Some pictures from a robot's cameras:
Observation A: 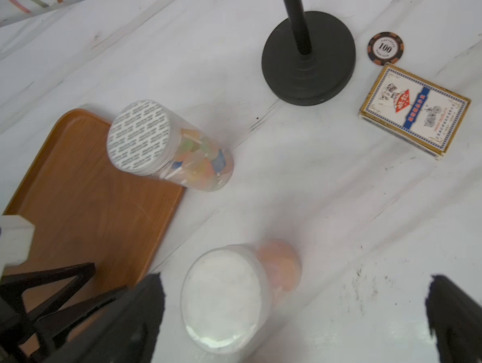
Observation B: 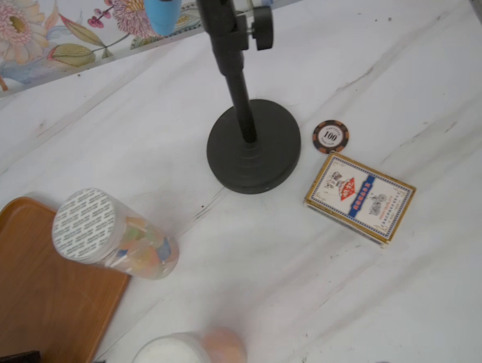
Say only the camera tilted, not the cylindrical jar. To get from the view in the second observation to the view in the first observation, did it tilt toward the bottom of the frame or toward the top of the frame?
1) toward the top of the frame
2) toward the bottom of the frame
2
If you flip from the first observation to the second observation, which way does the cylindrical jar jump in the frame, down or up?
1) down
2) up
1
